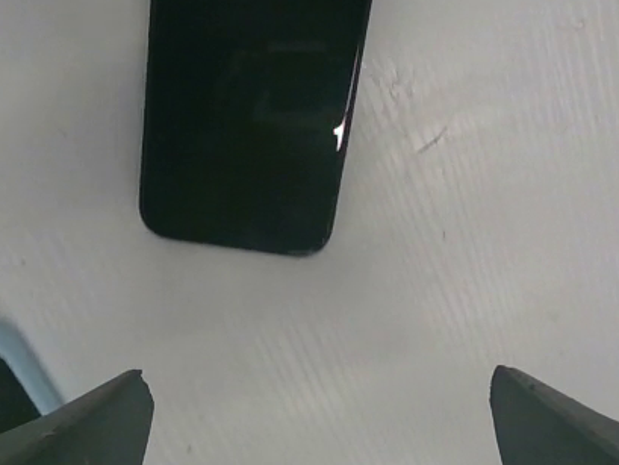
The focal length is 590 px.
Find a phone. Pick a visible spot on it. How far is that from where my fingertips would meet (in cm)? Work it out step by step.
Where the fingertips would meet: pixel (320, 382), depth ≈ 14.9 cm
Phone: pixel (258, 23), depth ≈ 19.6 cm
Forward = object depth - fingertip depth = 19.6 - 14.9 = 4.7 cm
Right of the fingertips ≈ -2.1 cm
Down from the fingertips ≈ -11.4 cm
Straight-line distance = √(forward² + right² + down²) = √(4.7² + (-2.1)² + (-11.4)²) = 12.5 cm
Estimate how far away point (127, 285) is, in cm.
22.7
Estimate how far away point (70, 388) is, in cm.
24.0
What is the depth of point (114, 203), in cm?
21.6
